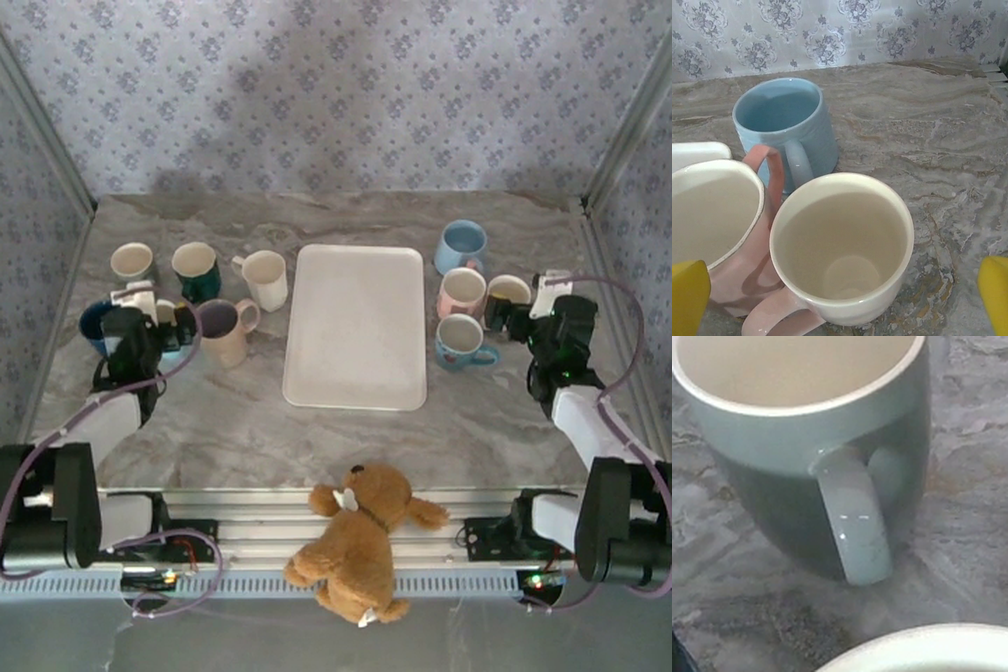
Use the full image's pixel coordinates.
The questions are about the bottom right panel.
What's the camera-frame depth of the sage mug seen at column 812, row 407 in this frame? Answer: 180 millimeters
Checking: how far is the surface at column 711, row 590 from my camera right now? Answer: 272 millimeters
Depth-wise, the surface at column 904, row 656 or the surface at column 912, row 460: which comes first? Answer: the surface at column 904, row 656
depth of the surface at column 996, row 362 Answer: 345 millimeters
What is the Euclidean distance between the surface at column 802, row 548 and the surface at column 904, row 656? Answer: 112 millimeters
